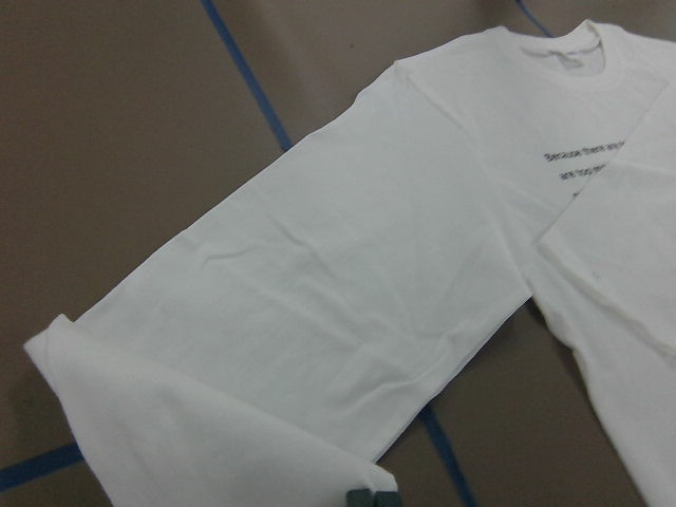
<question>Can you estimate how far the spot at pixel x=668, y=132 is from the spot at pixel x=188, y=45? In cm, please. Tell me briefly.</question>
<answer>Straight-line distance, the spot at pixel x=188, y=45 to the spot at pixel x=668, y=132: 50.5 cm.</answer>
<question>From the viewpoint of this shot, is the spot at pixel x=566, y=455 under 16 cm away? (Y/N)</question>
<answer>N</answer>
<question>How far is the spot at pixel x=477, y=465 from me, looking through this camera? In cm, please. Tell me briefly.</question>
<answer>The spot at pixel x=477, y=465 is at a depth of 27.9 cm.</answer>
